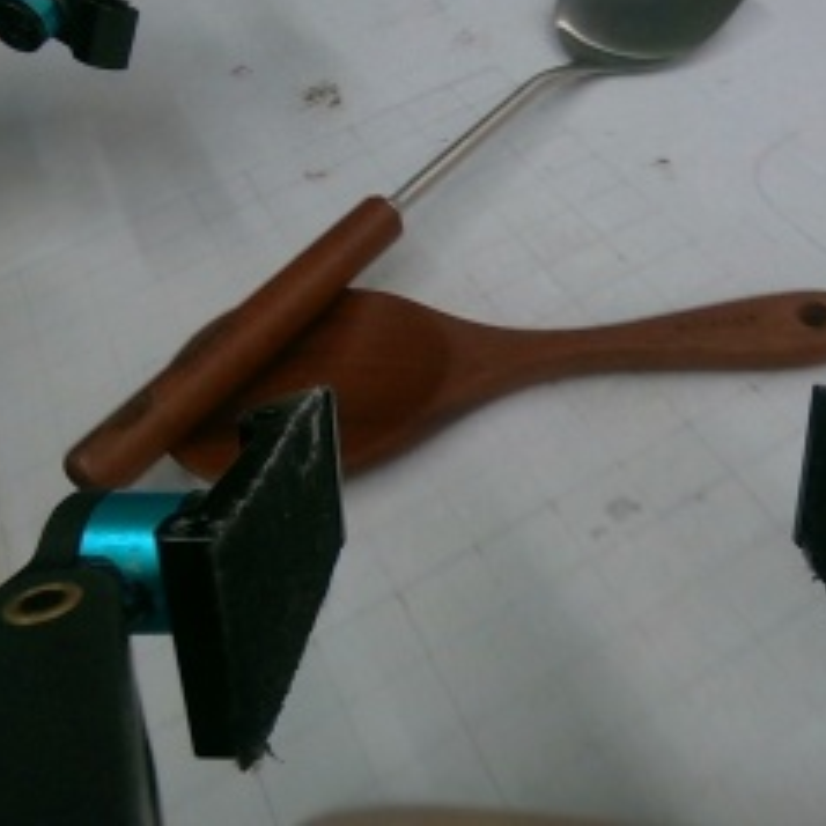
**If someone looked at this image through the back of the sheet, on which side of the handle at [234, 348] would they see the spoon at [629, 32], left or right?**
Left

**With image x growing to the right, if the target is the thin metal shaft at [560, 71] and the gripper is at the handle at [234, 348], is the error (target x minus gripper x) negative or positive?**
Positive

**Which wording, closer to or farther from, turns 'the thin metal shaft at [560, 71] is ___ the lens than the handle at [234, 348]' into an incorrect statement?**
Closer to

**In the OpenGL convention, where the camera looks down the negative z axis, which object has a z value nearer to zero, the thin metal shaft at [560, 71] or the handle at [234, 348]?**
The handle

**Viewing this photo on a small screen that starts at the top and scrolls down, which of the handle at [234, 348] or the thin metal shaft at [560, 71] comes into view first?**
The thin metal shaft

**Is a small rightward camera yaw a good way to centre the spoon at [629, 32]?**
Yes

